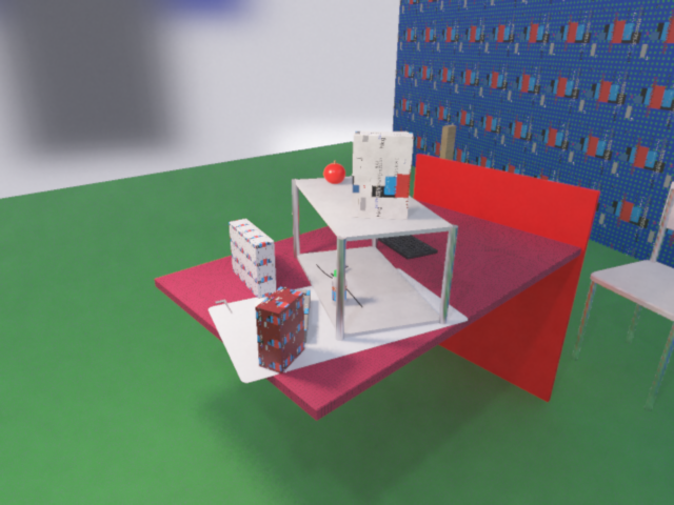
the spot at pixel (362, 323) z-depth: 126 cm
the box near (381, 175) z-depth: 117 cm
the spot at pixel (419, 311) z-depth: 131 cm
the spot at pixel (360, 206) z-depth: 121 cm
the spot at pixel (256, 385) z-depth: 213 cm
